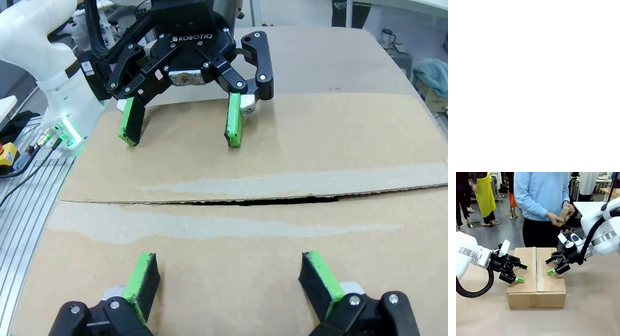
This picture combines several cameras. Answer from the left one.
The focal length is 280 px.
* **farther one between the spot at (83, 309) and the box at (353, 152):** the box at (353, 152)
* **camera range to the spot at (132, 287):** 10.8 cm
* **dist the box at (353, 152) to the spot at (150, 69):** 18.9 cm
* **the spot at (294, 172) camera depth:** 20.0 cm
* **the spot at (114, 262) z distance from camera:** 16.6 cm
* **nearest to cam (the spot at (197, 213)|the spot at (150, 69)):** the spot at (197, 213)
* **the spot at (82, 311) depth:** 8.6 cm
